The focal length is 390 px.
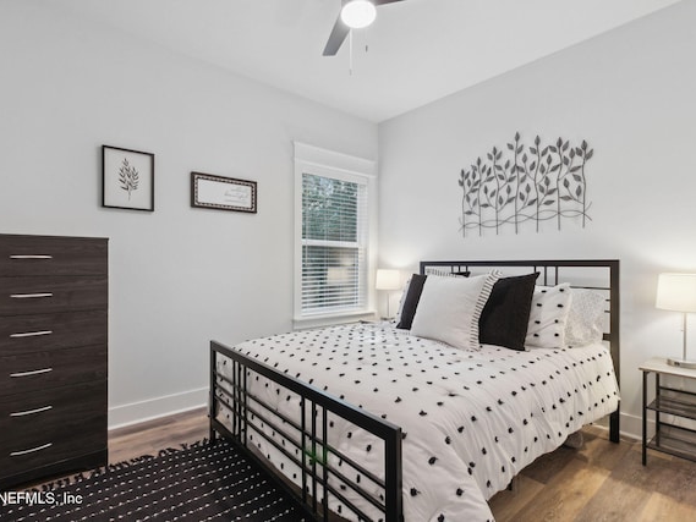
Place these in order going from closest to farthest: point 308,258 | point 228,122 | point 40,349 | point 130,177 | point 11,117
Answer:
point 40,349
point 11,117
point 130,177
point 228,122
point 308,258

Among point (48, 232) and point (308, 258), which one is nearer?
point (48, 232)

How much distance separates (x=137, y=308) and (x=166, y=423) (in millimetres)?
811

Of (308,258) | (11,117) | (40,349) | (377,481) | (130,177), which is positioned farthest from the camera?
(308,258)

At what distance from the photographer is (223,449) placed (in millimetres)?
2263

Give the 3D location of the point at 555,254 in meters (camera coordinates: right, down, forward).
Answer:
(1.52, -0.04, 2.92)

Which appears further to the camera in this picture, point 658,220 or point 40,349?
point 658,220

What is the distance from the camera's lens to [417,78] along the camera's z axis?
3.26 meters

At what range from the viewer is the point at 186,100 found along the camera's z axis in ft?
9.54

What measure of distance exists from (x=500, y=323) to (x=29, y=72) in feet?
10.4

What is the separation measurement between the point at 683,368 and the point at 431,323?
1350 mm

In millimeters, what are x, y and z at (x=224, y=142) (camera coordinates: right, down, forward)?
(-985, -944, 3114)

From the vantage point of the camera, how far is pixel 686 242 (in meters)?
2.36

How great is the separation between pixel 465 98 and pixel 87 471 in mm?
3765

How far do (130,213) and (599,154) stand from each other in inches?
126

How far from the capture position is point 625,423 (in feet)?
8.56

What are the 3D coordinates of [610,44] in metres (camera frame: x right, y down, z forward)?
(1.73, -1.43, 2.64)

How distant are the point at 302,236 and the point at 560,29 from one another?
2449mm

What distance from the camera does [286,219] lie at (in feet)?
11.5

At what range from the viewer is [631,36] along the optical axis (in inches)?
101

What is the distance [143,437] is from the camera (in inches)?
96.4

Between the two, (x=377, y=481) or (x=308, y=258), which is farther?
(x=308, y=258)

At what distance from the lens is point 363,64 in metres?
3.01
